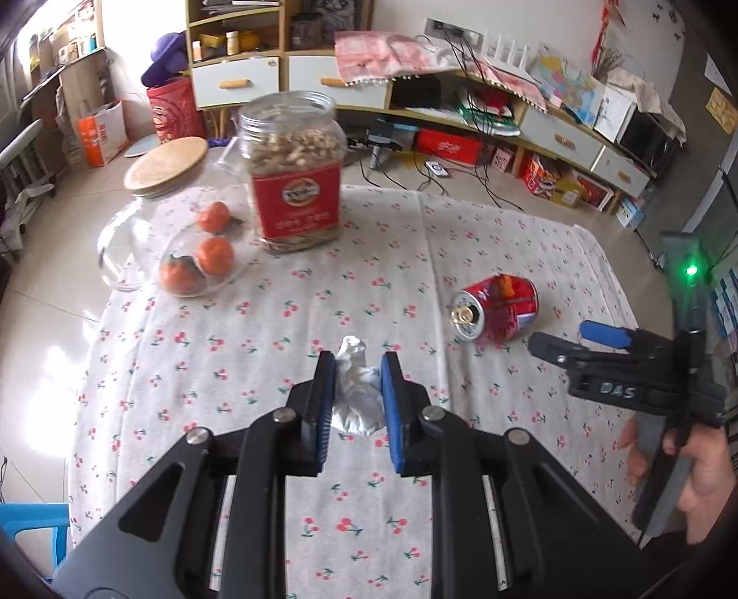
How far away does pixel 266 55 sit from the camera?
707mm

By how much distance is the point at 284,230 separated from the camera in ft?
0.883

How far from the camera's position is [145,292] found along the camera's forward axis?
0.819 ft

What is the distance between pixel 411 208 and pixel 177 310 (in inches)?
11.68

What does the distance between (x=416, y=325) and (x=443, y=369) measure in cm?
4.8

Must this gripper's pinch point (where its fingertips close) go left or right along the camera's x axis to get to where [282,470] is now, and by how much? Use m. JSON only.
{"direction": "left", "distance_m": 0.018}

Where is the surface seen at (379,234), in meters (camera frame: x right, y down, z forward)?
(0.025, -0.063, 0.319)

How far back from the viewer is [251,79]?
2.534 feet

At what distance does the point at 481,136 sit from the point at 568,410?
116.9 centimetres

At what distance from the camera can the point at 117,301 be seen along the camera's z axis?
0.788 feet

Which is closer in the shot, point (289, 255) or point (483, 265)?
point (289, 255)

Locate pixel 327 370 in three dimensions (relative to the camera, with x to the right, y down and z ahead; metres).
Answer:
(-0.011, 0.030, 0.102)

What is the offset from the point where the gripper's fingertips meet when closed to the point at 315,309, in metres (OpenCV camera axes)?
(-0.038, -0.017, 0.127)

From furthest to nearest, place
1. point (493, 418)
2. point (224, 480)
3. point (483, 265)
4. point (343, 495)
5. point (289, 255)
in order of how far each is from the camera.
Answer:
1. point (483, 265)
2. point (289, 255)
3. point (493, 418)
4. point (343, 495)
5. point (224, 480)

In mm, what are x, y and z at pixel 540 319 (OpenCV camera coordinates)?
(214, 34, 281)

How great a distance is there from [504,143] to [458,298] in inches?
45.95

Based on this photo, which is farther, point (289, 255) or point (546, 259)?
point (546, 259)

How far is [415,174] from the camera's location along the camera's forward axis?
98.1 centimetres

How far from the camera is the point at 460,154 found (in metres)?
1.065

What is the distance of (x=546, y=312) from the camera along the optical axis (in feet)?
0.939

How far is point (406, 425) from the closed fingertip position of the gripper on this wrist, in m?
0.061

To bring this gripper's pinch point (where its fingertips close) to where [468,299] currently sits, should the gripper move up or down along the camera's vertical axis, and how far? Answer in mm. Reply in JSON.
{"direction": "up", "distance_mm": 26}

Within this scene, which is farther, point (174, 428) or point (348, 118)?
point (348, 118)

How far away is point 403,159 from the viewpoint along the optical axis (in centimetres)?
103.9

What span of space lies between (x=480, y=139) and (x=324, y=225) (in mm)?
1099

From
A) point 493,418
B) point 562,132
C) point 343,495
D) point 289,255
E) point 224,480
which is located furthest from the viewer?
point 562,132

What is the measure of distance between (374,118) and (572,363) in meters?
1.109
